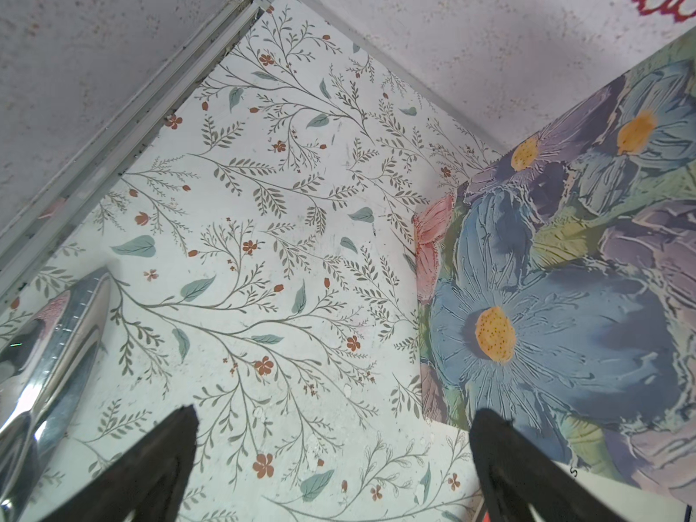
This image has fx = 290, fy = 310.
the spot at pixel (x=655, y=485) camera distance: 13.6 centimetres
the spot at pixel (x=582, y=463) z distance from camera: 16.3 centimetres
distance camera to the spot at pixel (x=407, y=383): 30.5 centimetres
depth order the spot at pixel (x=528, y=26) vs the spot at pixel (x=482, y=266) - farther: the spot at pixel (x=528, y=26)
